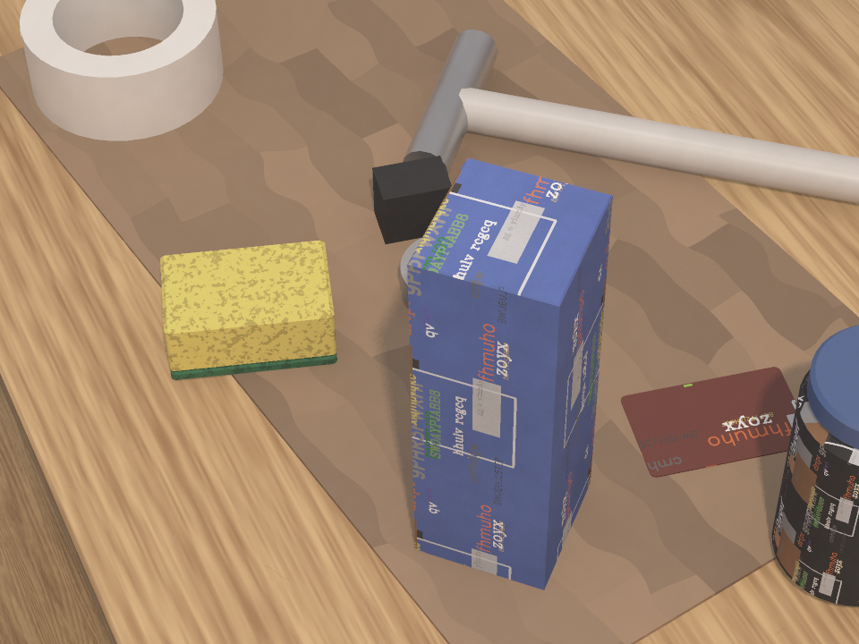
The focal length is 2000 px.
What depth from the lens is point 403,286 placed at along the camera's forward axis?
1058mm

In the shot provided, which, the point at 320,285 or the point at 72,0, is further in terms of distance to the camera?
the point at 72,0

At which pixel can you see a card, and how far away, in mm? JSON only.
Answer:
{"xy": [712, 421], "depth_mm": 1008}

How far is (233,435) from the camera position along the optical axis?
100.9cm

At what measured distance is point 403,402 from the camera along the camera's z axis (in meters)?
1.02

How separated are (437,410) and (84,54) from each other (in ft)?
1.25

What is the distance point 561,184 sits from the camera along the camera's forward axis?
84.2 centimetres

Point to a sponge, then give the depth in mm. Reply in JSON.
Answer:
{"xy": [248, 309], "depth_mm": 1012}

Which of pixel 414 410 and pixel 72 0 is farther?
pixel 72 0

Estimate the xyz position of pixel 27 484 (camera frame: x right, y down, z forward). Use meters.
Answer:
(-0.392, 0.158, 1.948)

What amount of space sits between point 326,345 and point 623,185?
21.1 centimetres

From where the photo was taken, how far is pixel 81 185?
113.1cm

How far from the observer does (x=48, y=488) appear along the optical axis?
1.00 m

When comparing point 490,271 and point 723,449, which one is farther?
point 723,449

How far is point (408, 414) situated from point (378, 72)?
0.27 m

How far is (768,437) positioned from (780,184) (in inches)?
6.91

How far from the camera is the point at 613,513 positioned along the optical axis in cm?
97.0

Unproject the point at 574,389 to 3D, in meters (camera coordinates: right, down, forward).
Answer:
(0.064, 0.030, 0.875)

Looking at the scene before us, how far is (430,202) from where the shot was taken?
108.2 cm
